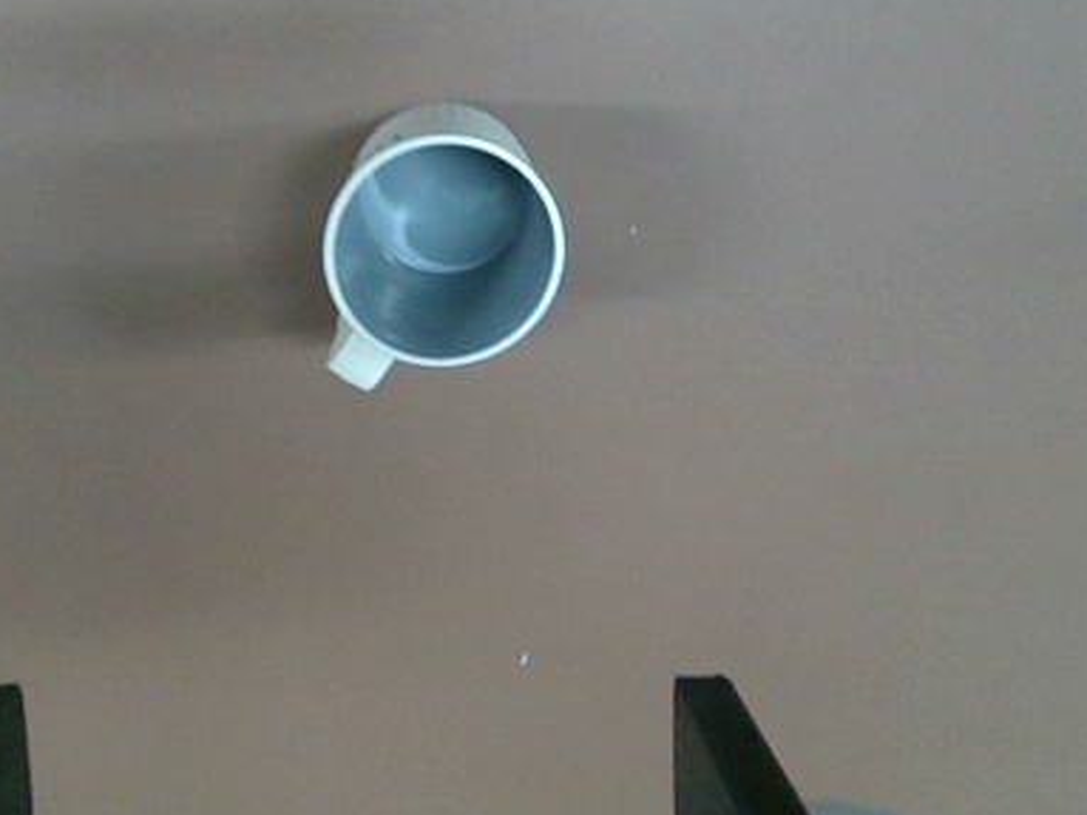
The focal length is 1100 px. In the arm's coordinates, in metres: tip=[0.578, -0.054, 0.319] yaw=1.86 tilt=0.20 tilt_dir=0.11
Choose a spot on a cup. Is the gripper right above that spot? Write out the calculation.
Cup: at (441, 251)
Where the gripper would land: (420, 206)
Offset right in the image ≈ 0.009 m
Offset up in the image ≈ -0.020 m
Image right, in the arm's axes = (cos(yaw), sin(yaw)) = (cos(1.86), sin(1.86)) = (-0.285, 0.958)
Image up, in the arm's axes = (-sin(yaw), cos(yaw)) = (-0.958, -0.285)
Move = offset right × image right + offset up × image up = 0.009 × (-0.285, 0.958) + (-0.020) × (-0.958, -0.285) = (0.017, 0.014) m
Goal = tip + move = (0.578, -0.054) + (0.017, 0.014) = (0.595, -0.040) m
Distance to move = √(0.017² + 0.014²) = 0.022 m
Lined up (within 0.02 m)? 0.022 ≥ 0.02, so no
